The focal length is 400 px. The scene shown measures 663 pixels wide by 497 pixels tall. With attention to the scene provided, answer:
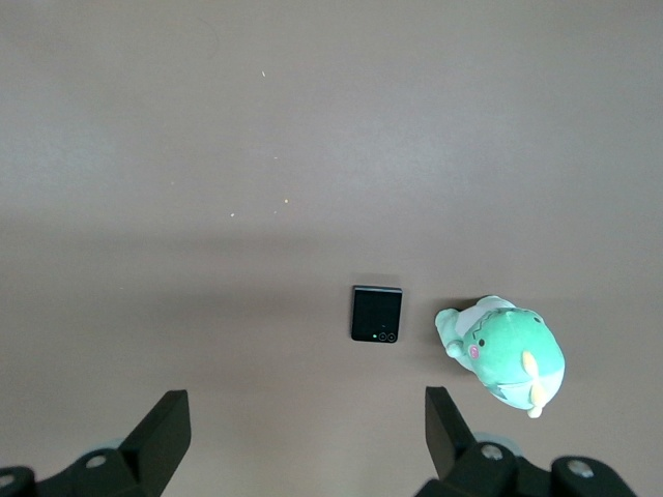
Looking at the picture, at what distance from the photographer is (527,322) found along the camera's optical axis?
44.0 centimetres

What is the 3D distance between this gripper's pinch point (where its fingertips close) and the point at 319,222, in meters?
0.43

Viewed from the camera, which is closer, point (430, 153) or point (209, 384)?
point (430, 153)

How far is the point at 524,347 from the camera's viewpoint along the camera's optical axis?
42.3cm

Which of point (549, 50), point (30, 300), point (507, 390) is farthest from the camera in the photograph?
point (30, 300)

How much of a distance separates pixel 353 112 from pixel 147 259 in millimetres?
372

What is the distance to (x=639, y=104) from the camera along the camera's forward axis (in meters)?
0.55

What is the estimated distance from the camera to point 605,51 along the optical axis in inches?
21.33

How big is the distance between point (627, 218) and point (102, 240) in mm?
772

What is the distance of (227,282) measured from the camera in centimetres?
60.1

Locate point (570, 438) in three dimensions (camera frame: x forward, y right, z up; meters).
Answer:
(0.630, 0.375, -0.299)

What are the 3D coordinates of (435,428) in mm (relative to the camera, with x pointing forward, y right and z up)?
(139, 35, -62)

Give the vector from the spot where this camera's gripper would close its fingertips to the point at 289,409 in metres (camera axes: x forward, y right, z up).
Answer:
(0.467, -0.059, -0.192)

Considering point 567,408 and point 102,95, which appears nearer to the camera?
point 102,95

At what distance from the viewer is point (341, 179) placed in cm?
57.5

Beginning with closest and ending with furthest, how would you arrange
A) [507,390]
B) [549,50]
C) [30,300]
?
[507,390] → [549,50] → [30,300]

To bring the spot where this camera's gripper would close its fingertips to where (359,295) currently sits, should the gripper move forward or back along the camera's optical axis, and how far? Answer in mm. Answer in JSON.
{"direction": "forward", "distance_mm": 430}

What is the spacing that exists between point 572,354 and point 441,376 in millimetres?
202

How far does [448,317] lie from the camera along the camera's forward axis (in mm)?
578

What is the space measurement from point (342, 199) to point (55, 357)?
1.681ft

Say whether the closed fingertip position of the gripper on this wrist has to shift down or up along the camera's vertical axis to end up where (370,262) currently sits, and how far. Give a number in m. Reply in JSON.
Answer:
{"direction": "up", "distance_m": 0.042}

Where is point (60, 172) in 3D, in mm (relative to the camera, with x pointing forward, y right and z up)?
(579, -399, 114)

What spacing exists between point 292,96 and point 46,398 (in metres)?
0.61

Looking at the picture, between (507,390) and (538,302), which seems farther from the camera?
(538,302)

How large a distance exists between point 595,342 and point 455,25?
508 millimetres

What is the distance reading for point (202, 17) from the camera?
54.4cm

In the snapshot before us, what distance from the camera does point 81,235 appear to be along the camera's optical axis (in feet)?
1.95
